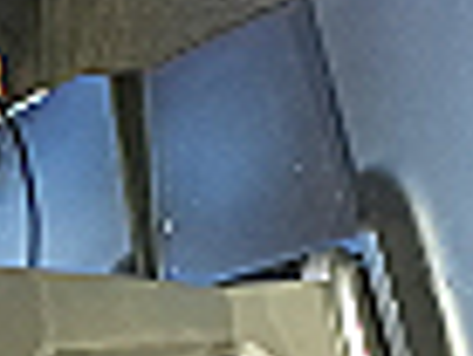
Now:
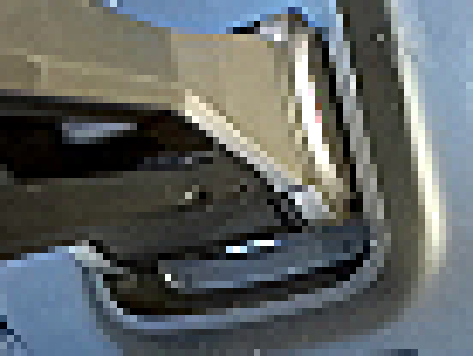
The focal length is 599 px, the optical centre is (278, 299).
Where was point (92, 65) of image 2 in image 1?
[166, 336]
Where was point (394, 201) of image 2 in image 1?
out of view
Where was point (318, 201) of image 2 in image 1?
out of view
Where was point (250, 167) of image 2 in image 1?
out of view
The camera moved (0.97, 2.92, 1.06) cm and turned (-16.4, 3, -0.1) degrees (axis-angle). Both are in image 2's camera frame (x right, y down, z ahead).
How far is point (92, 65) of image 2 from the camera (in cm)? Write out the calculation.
Match in image 1: (166, 336)
Lens distortion: small
Without the rotation = (166, 336) rotated by (16.4, -3, 0.1) degrees = (130, 161)
Shift in y = 161 - 65 = 96 px
Pixels from centre = 161 - 299 = -138 px
Depth = (focal length * move down - pixels from centre * move ahead) / shift = (599 * 2.92 - (-138) * 1.06) / 96 = (1749.08 - (-146.28)) / 96 = 1895.36 / 96 = 19.7 cm
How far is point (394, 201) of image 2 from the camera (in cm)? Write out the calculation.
Match in image 1: out of view, so can't triangulate
Depth by eye ≈ 38.9 cm
